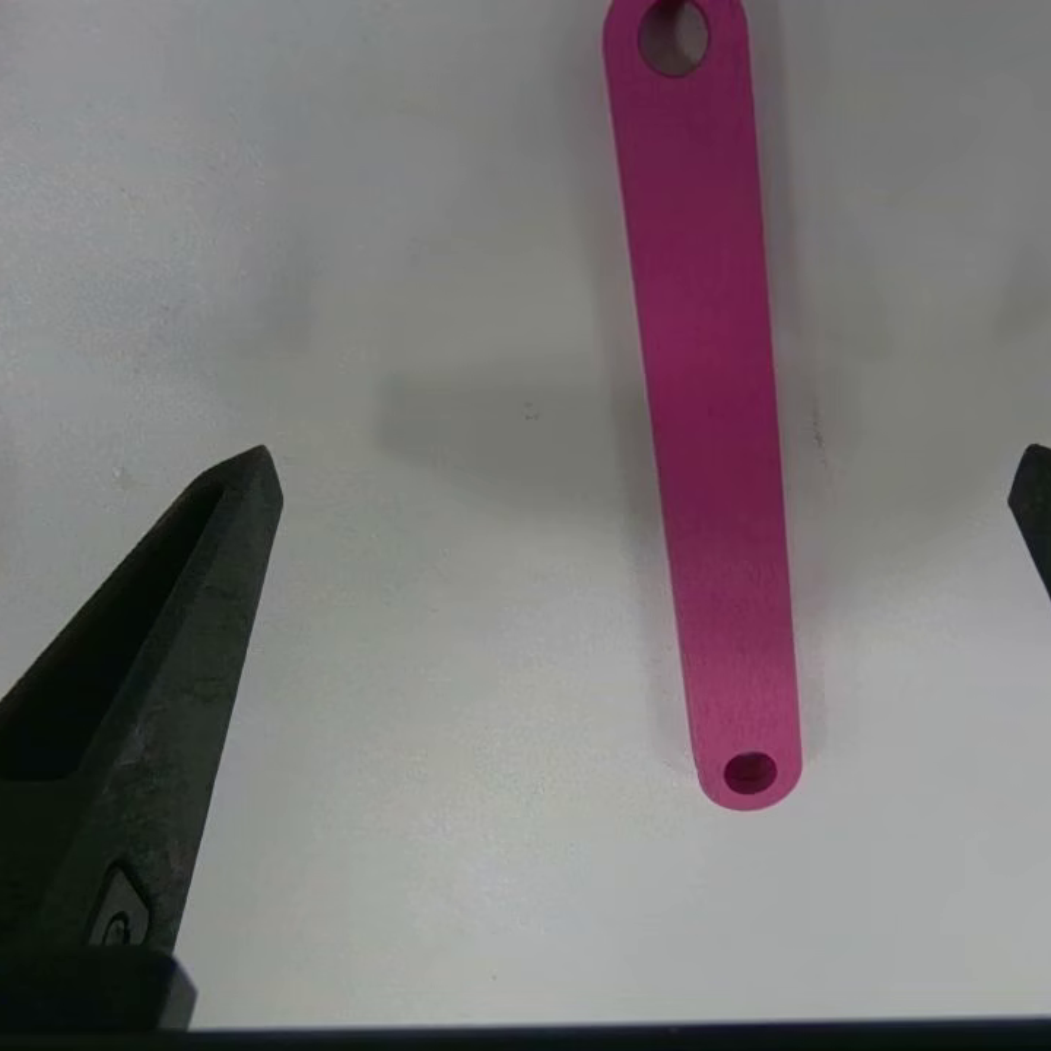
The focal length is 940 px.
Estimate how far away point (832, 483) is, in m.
0.146
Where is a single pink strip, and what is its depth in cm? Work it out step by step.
Location: (707, 394)
Endpoints: (649, 408), (775, 397)
Span in pixels = √((775 − 649)² + (408 − 397)²) = 126 px
Actual span ≈ 1.8 cm
Distance = focal length × actual span / span in pixels = 940 × 1.8 / 126 = 13.4 cm
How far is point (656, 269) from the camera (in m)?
0.127
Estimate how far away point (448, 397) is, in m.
0.139
